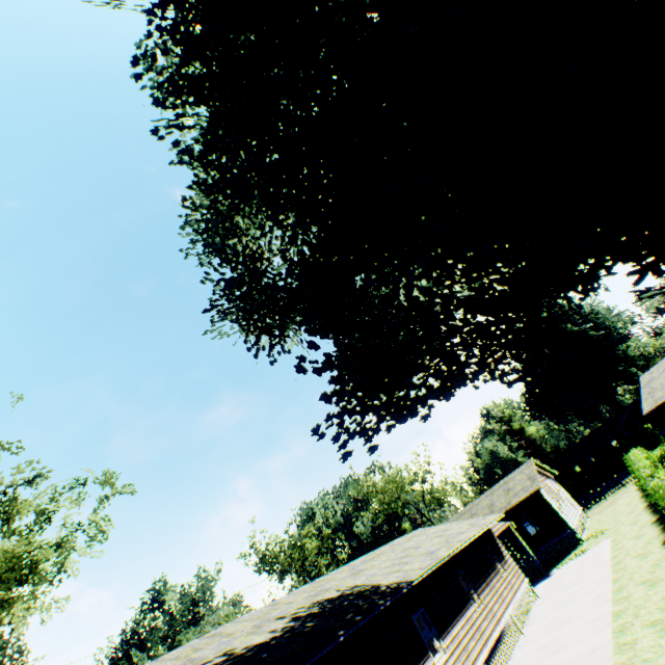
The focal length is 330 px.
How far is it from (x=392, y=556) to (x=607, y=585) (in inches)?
394

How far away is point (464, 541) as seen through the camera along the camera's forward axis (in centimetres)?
1697

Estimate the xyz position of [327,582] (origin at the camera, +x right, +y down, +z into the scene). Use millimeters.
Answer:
(-224, 11955, 15906)

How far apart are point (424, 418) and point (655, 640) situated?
32.9 ft

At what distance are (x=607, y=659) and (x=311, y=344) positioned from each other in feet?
45.6

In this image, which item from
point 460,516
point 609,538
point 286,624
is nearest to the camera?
point 286,624

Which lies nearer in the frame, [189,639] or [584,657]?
[584,657]

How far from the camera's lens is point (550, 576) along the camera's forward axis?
23344 millimetres

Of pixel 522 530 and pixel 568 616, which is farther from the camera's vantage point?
pixel 522 530

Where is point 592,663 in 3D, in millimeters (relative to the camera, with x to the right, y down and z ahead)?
(8476, 10777, 10828)

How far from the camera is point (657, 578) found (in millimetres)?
13273

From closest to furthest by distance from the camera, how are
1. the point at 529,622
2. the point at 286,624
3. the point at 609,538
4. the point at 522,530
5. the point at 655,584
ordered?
1. the point at 286,624
2. the point at 655,584
3. the point at 529,622
4. the point at 609,538
5. the point at 522,530

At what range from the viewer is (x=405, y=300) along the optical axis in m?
11.4

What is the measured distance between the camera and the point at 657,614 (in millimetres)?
11023

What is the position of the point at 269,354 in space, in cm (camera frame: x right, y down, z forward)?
(-314, 112, 1661)

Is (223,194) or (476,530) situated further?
(476,530)

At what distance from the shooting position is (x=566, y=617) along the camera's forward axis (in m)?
15.3

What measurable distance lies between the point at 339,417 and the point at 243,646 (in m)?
7.42

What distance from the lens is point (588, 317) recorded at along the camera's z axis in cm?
7519

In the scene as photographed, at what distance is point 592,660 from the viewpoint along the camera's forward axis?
432 inches

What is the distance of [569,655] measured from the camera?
12.2 m

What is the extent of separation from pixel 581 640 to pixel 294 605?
11.0 metres

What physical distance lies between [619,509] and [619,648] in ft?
78.4
